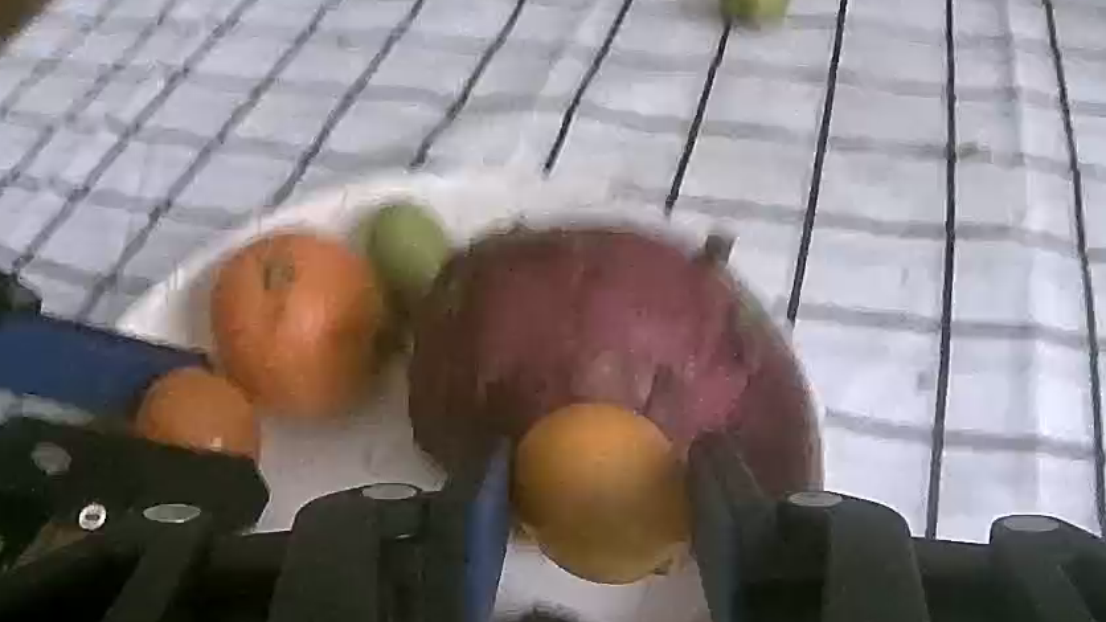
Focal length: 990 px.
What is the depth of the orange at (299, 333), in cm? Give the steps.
Actual size ≈ 4.8 cm
Opposite edges: (299, 232), (299, 417)
Apparent size = 417 - 232 = 185 px
Distance = focal length · actual size / apparent size = 990 · 4.8 / 185 = 25.7 cm
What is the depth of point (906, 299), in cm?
29.1
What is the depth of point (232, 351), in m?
0.242
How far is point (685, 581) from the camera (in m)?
0.223
